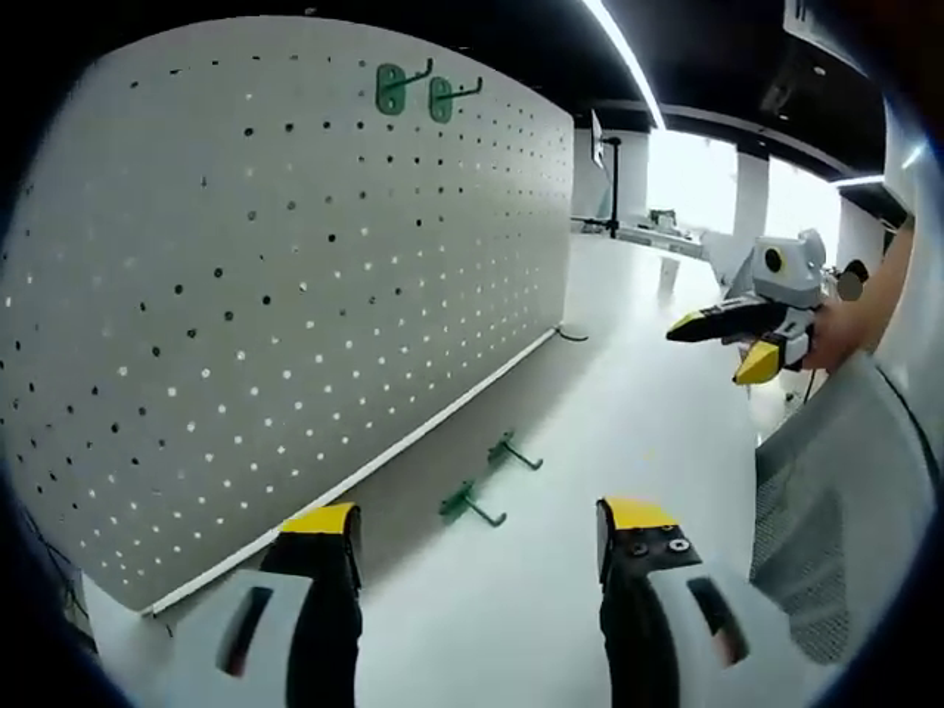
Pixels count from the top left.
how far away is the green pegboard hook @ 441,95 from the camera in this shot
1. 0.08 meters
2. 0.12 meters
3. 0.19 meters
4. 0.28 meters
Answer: 3
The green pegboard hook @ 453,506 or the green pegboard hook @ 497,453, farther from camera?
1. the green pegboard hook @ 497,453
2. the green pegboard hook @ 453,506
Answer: 1
